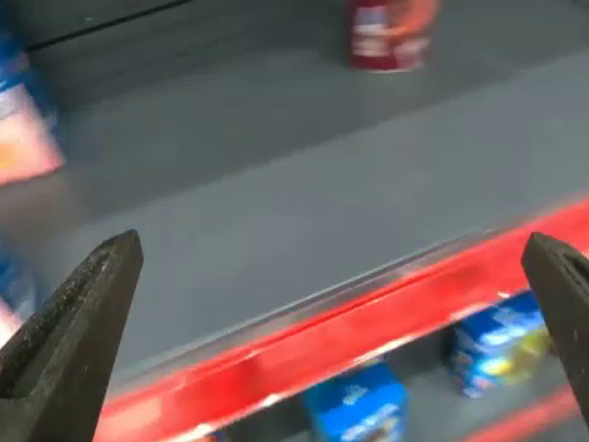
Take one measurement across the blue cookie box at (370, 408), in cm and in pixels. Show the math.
True span ≈ 10.2 cm
Opposite edges: (318, 434), (404, 393)
Span in pixels = √((404 − 318)² + (434 − 393)²) = 95 px
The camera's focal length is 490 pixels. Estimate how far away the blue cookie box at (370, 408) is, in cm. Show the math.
Depth = focal length × true span / span in pixels = 490 × 10.2 / 95 = 52.6 cm
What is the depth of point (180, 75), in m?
0.418
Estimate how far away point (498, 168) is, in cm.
31.7
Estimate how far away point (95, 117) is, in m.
0.393
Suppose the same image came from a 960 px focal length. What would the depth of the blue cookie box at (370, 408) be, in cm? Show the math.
Depth = focal length × true span / span in pixels = 960 × 10.2 / 95 = 103.1 cm
